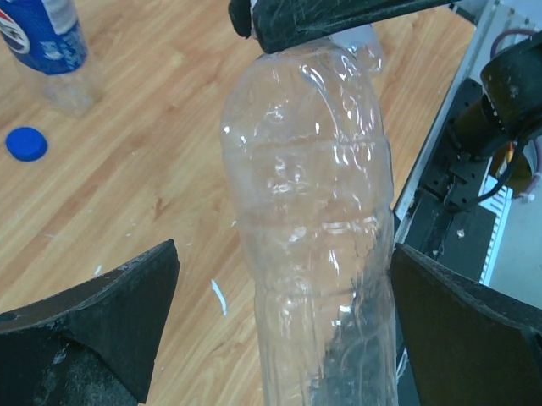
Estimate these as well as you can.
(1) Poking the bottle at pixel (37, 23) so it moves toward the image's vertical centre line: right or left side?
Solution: left
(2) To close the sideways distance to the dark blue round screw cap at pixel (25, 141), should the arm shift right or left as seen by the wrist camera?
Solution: left
